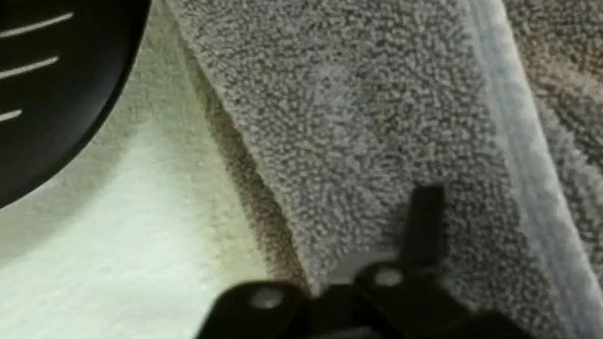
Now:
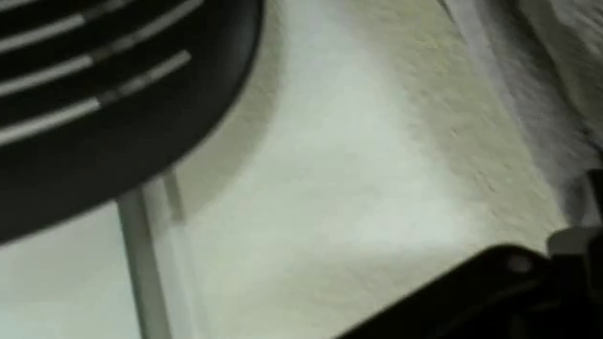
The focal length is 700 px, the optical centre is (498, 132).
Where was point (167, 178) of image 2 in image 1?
out of view
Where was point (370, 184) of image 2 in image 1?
[143, 315]
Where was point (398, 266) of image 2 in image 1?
out of view
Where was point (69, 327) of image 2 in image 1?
out of view
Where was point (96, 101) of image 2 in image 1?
out of view
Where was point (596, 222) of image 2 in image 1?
on the gripper
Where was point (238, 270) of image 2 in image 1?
out of view
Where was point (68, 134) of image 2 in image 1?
out of view
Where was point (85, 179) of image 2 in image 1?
out of view
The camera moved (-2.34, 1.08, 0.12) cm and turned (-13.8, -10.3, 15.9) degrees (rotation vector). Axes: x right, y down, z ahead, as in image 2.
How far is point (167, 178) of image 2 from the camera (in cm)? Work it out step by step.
Match in image 1: out of view, so can't triangulate
Estimated depth ~ 57.1 cm
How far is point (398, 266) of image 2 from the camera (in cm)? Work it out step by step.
Match in image 1: out of view, so can't triangulate
Estimated depth ~ 42.0 cm
